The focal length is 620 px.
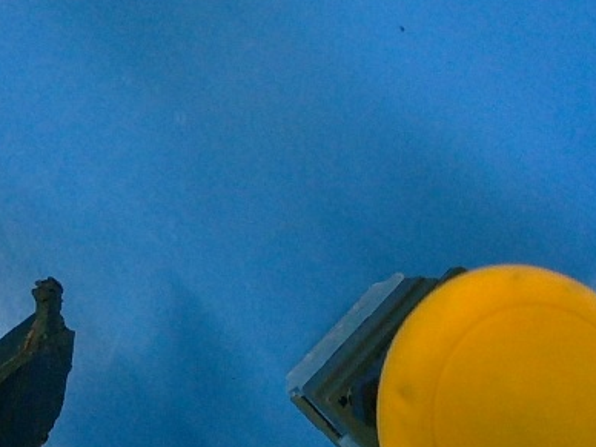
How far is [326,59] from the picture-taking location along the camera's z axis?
0.156 meters

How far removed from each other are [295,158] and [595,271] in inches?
3.15

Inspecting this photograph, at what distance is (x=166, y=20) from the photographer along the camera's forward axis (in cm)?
15.0

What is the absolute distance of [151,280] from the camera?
139 mm

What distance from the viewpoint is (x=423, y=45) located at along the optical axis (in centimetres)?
16.1

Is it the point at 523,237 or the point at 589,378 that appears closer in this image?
the point at 589,378

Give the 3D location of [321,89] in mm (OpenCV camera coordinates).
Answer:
(6, -34, 154)

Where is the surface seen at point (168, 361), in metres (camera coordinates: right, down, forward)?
(-0.029, 0.031, 0.137)

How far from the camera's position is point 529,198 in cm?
15.9

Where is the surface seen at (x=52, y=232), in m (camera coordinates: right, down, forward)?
(-0.056, 0.002, 0.137)

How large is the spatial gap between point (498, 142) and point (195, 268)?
0.084m

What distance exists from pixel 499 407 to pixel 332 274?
0.074 m

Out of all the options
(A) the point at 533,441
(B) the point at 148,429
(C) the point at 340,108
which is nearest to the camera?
(A) the point at 533,441

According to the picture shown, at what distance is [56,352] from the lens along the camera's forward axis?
0.095 metres

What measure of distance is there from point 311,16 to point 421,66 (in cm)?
3.2

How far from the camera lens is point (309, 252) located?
0.146 meters

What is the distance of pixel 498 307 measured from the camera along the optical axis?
7.7 cm

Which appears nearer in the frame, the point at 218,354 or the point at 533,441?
the point at 533,441

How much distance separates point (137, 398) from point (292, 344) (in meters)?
0.036

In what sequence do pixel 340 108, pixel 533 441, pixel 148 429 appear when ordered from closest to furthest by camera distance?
1. pixel 533 441
2. pixel 148 429
3. pixel 340 108

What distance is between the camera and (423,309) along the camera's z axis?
3.16 inches
